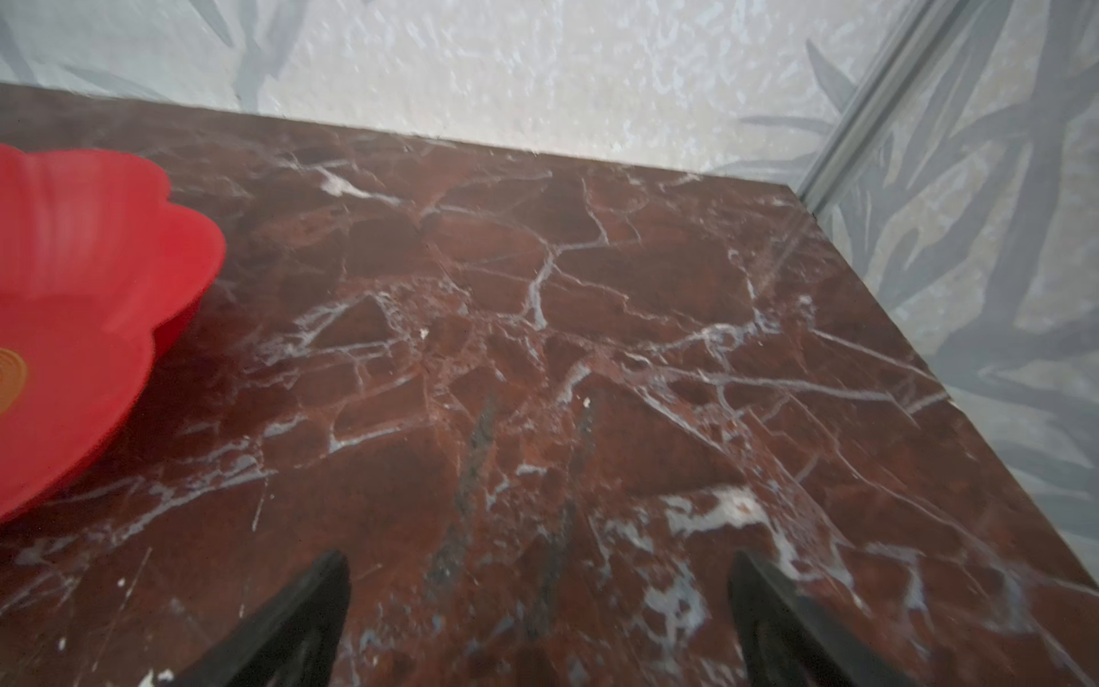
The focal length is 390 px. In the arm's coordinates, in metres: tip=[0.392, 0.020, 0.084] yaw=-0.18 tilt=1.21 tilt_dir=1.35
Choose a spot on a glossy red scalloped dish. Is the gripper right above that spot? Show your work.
Glossy red scalloped dish: pixel (89, 285)
Going straight down, the gripper lands at: (510, 624)
Error right in the image: about -0.236 m
Error up in the image: about 0.141 m
Image right, in the arm's axes = (cos(yaw), sin(yaw)) = (cos(-0.18), sin(-0.18)) = (0.984, -0.179)
Image up, in the arm's axes = (-sin(yaw), cos(yaw)) = (0.179, 0.984)
Move = error right * image right + error up * image up = -0.236 * (0.984, -0.179) + 0.141 * (0.179, 0.984) = (-0.207, 0.181) m
Target = tip + move = (0.392, 0.020) + (-0.207, 0.181) = (0.185, 0.201) m
Length of the move = sqrt((-0.207)^2 + 0.181^2) = 0.275 m
Lined up (within 0.02 m)? 0.275 >= 0.02, so no
